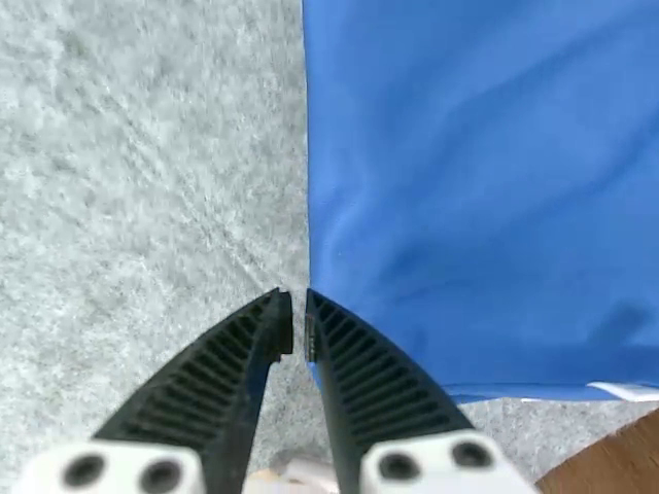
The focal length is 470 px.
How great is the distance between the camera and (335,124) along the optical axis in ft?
0.51

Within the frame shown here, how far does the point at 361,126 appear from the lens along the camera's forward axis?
0.15 m

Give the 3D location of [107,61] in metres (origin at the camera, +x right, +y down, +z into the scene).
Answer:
(-0.081, -0.067, 0.176)

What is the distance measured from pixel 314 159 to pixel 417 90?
0.04m

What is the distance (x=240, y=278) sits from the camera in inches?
8.05

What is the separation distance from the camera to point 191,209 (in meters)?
0.20

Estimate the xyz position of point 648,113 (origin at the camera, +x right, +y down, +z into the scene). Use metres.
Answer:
(0.099, -0.039, 0.143)

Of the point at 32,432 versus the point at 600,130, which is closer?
the point at 600,130

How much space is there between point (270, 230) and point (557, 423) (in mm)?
166

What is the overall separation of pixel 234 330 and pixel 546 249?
110 mm

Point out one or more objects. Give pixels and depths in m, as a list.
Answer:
- blue shirt (475, 186): 0.155 m

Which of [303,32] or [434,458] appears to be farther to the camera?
[303,32]

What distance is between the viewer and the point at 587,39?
0.14 meters

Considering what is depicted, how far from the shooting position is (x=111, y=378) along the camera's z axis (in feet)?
0.73

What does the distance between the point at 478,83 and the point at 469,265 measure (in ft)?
0.20

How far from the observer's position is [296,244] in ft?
0.65

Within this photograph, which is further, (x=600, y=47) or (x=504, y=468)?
(x=600, y=47)

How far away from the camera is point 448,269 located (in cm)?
16.4
